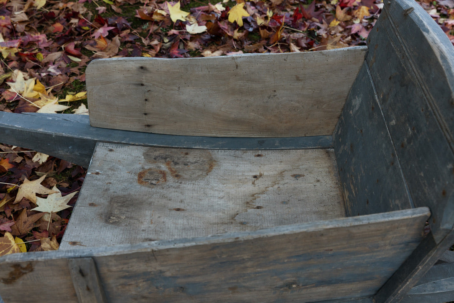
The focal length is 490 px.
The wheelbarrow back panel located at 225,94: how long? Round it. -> My estimate is 59 cm.
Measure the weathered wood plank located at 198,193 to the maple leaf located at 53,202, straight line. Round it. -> ~40 cm
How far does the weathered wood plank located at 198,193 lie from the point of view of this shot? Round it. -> Roughly 110 cm from the viewpoint.
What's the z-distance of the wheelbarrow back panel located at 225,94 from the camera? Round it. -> Close to 113 cm.
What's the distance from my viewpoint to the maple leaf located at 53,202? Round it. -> 124 cm from the camera.
